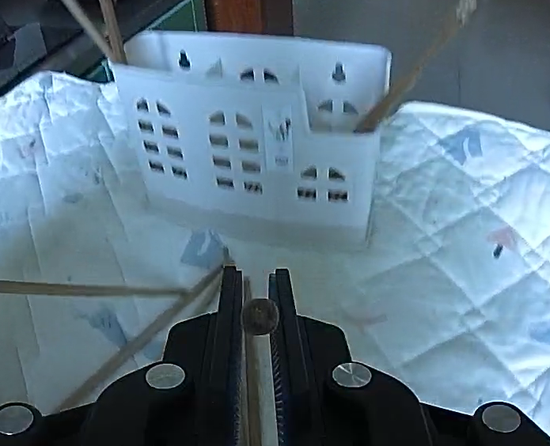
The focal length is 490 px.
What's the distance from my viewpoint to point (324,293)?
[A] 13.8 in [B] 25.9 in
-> [A]
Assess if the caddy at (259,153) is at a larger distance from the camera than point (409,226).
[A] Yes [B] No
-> [B]
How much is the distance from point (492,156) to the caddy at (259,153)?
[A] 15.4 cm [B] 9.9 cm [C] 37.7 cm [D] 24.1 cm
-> [D]
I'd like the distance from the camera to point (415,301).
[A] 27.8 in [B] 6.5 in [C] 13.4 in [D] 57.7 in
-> [C]
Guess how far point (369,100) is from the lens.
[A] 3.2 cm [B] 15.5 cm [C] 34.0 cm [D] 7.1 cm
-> [C]
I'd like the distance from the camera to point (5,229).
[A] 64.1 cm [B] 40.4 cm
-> [B]
